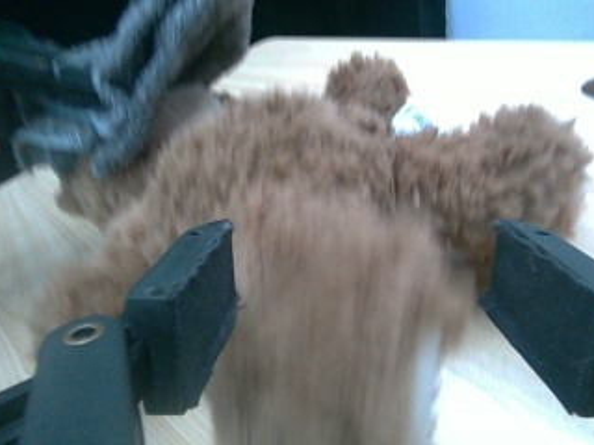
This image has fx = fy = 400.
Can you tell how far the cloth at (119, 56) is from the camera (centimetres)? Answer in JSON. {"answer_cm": 22.5}
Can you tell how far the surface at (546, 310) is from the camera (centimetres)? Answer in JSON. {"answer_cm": 7.6}
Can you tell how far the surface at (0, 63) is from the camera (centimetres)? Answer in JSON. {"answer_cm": 22.4}
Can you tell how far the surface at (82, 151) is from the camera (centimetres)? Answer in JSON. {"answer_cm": 25.0}
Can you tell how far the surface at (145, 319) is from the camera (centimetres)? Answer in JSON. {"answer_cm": 6.8}
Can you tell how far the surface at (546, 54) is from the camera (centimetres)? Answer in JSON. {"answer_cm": 37.0}
